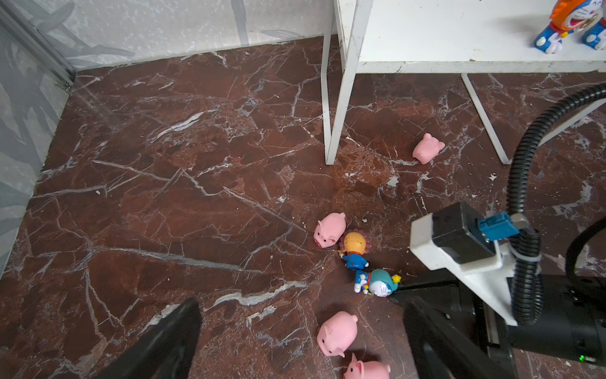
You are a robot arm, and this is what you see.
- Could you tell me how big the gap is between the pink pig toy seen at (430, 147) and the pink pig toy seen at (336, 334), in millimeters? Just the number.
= 233
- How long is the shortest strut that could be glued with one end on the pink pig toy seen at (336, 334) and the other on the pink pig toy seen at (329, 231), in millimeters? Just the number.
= 69
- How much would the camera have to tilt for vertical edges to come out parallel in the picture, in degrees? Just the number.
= 63
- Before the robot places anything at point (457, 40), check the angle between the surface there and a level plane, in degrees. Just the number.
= 0
